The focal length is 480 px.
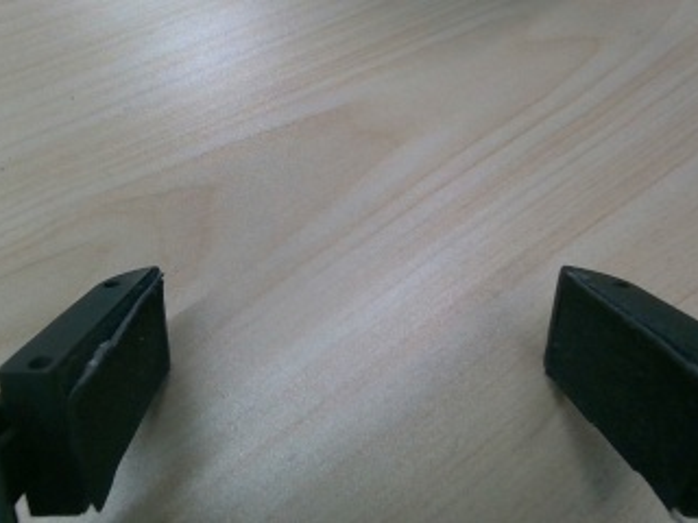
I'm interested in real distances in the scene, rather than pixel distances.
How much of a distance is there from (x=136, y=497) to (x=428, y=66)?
0.14 meters

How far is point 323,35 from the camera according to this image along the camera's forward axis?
155 mm

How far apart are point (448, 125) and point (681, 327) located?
0.285 feet

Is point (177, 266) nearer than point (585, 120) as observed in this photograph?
Yes

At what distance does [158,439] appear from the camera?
0.306 ft

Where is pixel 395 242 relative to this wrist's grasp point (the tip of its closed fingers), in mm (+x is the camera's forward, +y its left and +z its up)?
(6, -11, 12)

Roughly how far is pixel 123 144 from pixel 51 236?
0.03 meters

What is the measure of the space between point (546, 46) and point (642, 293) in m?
0.11

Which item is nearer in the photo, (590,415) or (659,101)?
(590,415)

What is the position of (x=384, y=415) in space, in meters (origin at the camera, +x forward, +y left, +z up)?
(0.100, -0.007, -0.032)

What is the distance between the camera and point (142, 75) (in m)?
0.14

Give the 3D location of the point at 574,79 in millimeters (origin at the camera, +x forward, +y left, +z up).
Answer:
(152, -70, 57)

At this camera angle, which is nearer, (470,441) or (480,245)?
(470,441)

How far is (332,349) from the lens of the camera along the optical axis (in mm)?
105

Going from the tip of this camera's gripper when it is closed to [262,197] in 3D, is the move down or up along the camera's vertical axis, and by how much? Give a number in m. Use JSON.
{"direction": "up", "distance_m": 0.024}

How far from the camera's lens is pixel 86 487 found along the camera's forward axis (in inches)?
2.36

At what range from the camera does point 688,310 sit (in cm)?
11.7

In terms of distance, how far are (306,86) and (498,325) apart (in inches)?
3.50

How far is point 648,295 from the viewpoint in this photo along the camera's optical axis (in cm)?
8.1

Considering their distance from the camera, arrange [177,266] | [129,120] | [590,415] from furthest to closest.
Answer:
[129,120] > [177,266] > [590,415]

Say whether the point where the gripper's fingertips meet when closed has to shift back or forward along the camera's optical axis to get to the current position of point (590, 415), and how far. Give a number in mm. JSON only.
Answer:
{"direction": "back", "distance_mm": 30}

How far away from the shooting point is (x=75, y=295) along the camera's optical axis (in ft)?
0.35

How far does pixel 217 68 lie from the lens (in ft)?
0.47

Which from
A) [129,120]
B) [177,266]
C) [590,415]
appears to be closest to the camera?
[590,415]

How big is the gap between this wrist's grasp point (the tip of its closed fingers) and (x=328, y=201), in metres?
0.03

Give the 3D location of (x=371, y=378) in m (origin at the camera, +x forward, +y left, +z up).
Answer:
(0.103, -0.005, -0.025)

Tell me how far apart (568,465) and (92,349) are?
3.61 inches
